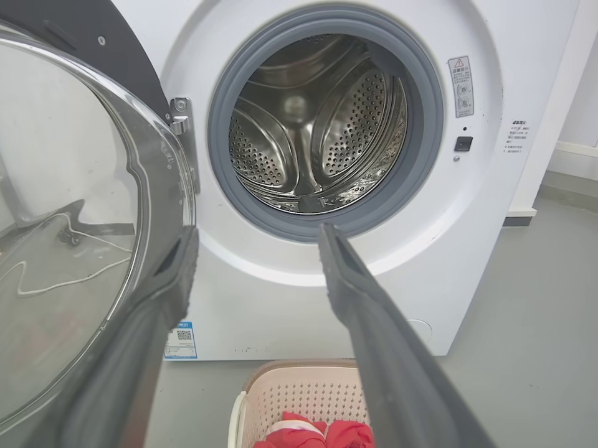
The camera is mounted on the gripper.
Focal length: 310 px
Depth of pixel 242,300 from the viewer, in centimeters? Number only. 55.7
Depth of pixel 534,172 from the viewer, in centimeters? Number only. 119.6
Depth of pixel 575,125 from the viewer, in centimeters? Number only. 154.5
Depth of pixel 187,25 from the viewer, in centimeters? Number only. 35.3
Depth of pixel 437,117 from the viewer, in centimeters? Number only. 45.4
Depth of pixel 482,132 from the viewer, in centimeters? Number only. 46.9
